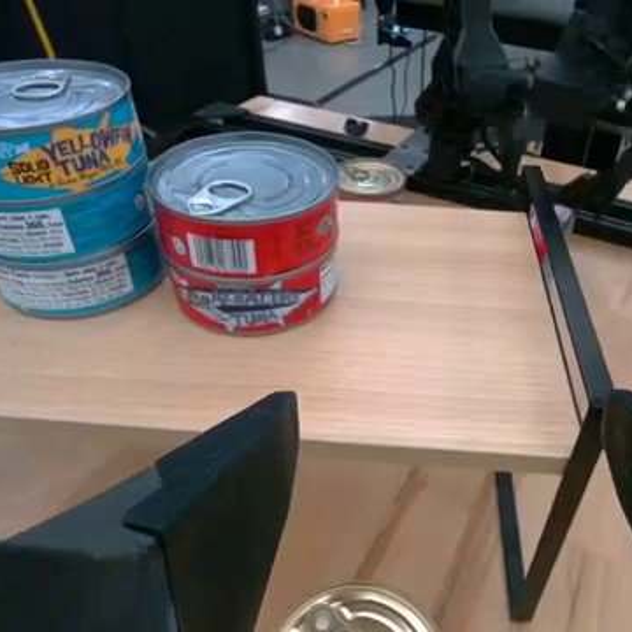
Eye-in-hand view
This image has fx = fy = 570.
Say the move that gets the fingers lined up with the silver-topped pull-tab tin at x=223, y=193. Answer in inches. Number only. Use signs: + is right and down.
(-3.3, -0.9)
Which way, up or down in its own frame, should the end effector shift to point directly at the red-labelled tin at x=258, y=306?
down
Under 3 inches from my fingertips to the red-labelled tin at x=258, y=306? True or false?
false
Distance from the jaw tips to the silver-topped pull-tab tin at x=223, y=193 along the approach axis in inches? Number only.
6.3
